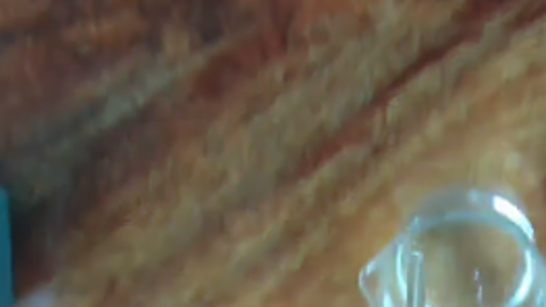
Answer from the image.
### Let me know the depth of the point at 248,117. Reply in plain English.
Depth: 21.8 inches.

### Let me know the depth of the point at 482,218. Reply in plain English.
Depth: 20.7 inches.

### Let me know the depth of the point at 302,144. Reply in plain English.
Depth: 21.6 inches.

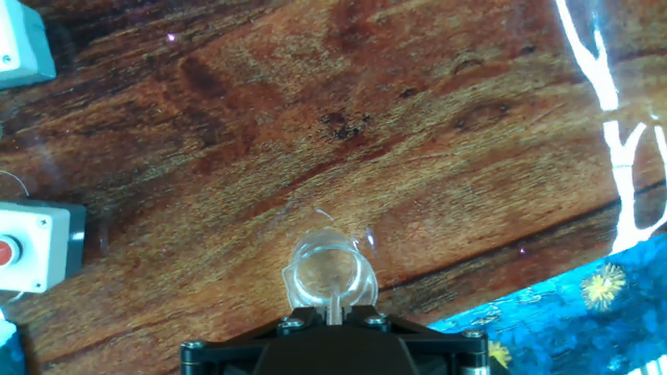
### Let me know the depth of the point at 532,195. Reply in plain English.
Depth: 22.6 inches.

### Let me know the depth of the point at 326,60. Reply in plain English.
Depth: 20.9 inches.

### Let me know the depth of the point at 418,222. Reply in plain English.
Depth: 22.2 inches.

